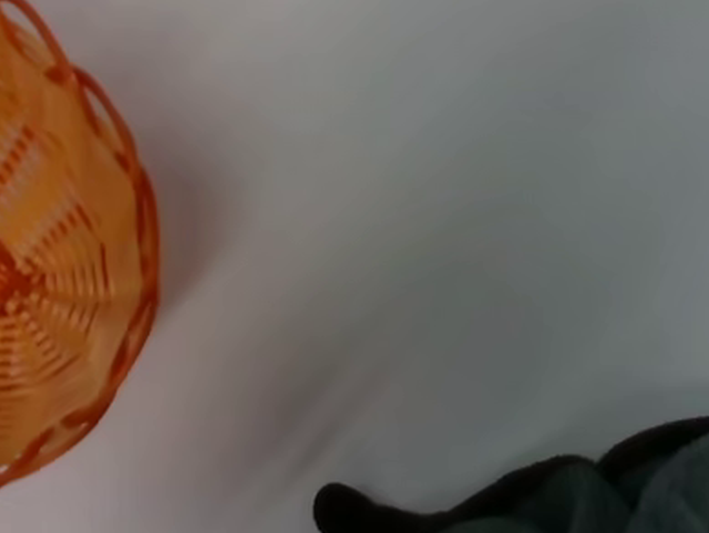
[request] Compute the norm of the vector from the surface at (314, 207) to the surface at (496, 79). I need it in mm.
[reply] 65 millimetres.
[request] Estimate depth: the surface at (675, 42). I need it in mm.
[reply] 327 millimetres.
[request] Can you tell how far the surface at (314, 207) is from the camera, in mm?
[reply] 331 millimetres.
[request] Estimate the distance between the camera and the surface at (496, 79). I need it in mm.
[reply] 330 millimetres.
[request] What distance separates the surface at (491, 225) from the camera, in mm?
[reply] 328 millimetres.
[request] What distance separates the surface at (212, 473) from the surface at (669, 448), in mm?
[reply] 130 millimetres.
